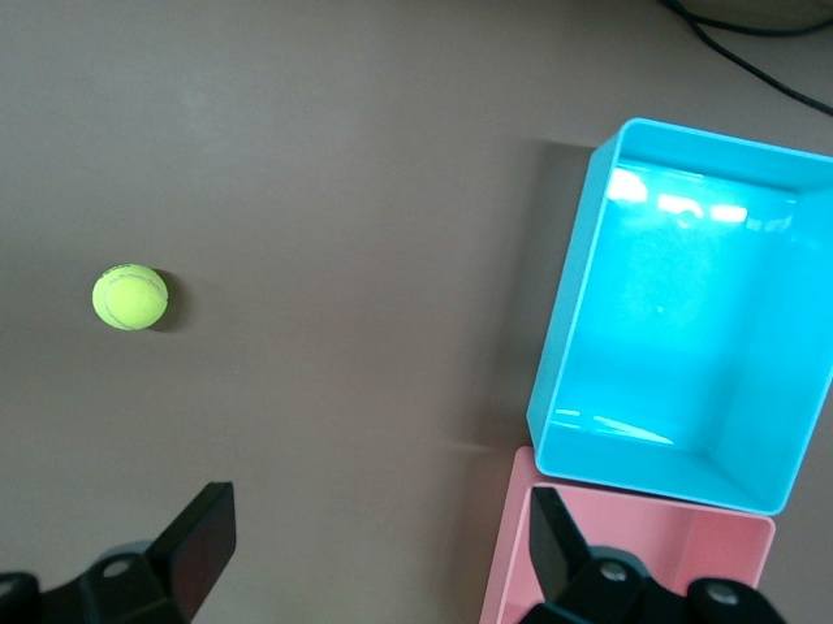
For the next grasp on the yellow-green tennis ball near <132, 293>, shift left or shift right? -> left
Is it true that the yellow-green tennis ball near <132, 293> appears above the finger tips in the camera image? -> yes
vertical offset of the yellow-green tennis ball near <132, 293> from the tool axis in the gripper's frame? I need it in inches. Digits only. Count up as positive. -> 1.6
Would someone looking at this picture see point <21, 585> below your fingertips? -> yes
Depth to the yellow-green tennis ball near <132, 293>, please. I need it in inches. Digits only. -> 19.6
